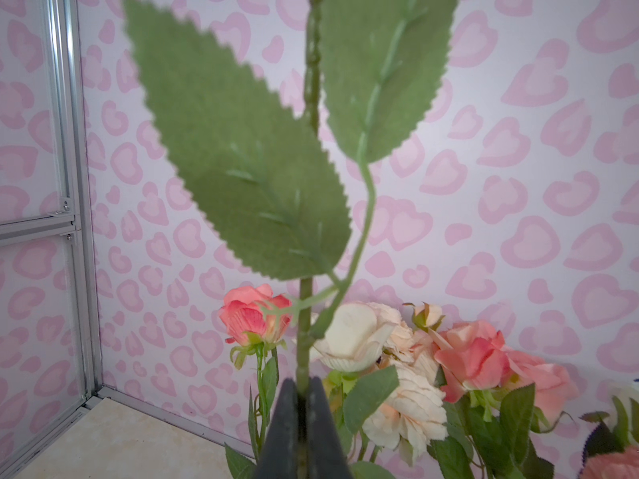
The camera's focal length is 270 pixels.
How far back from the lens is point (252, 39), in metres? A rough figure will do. 0.41 metres
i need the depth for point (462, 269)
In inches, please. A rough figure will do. 17 inches
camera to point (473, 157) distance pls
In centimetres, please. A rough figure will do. 40 centimetres
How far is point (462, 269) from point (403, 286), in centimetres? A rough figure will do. 9 centimetres
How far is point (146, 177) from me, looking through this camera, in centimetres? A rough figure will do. 49 centimetres
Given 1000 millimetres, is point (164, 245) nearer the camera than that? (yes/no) yes
